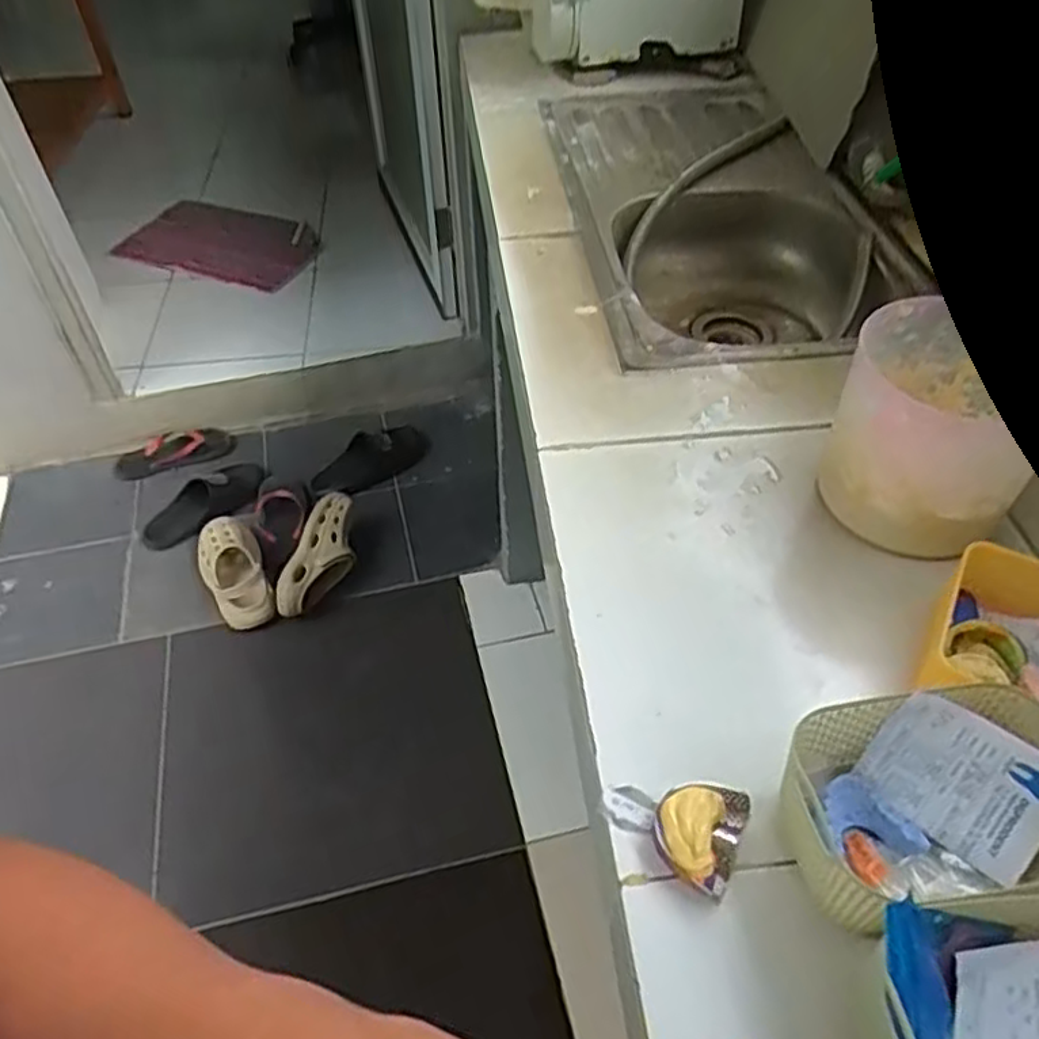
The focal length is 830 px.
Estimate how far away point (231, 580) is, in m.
1.684
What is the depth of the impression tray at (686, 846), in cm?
53.1
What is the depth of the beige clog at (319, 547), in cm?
171.9
